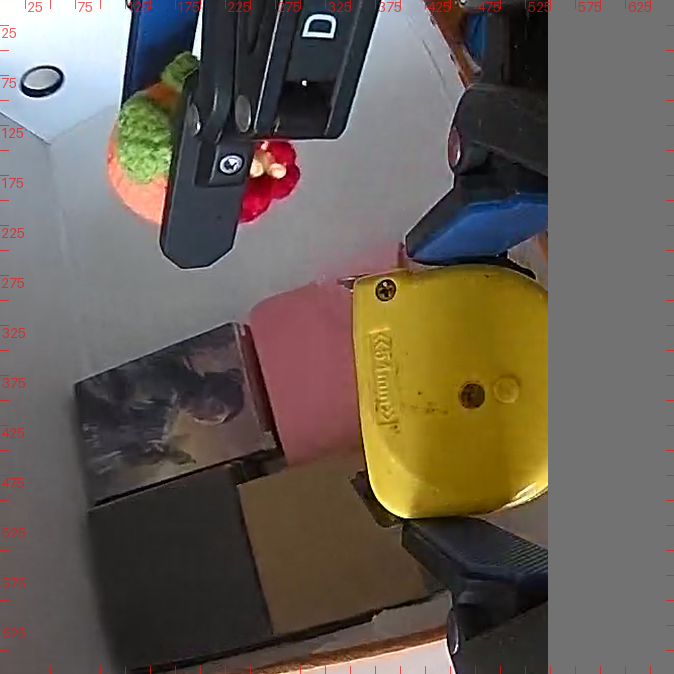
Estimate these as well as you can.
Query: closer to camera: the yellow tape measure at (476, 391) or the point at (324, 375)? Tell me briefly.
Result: Closer: the yellow tape measure at (476, 391)
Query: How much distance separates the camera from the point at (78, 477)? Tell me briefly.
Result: 0.323 m from the camera.
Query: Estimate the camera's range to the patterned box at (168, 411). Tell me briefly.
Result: Estimated at 0.317 m.
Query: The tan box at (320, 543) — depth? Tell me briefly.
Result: I'd say 0.258 m.
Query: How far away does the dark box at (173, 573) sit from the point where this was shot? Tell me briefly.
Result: About 0.287 m from the camera.
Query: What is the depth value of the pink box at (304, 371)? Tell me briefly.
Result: Close to 0.301 m.
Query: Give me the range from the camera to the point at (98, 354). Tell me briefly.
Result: It's 0.363 m away.
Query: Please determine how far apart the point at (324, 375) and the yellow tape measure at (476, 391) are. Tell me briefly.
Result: They're about 0.169 m apart.
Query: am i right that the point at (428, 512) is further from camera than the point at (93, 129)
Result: nope
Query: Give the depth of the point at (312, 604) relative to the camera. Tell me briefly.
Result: I'd say 0.253 m.
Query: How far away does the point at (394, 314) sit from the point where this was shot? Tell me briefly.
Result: Roughly 0.132 m.
